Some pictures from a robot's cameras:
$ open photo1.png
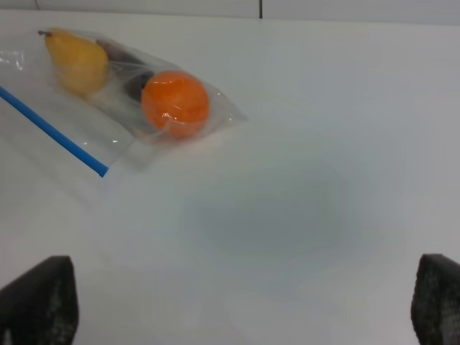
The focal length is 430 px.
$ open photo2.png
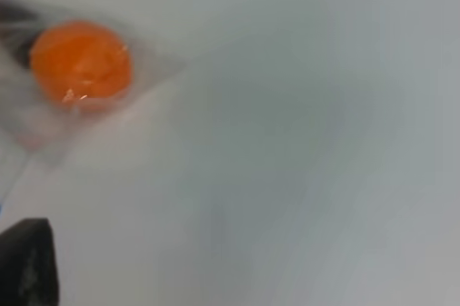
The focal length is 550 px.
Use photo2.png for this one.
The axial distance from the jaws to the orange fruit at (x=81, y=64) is 12.4 inches.
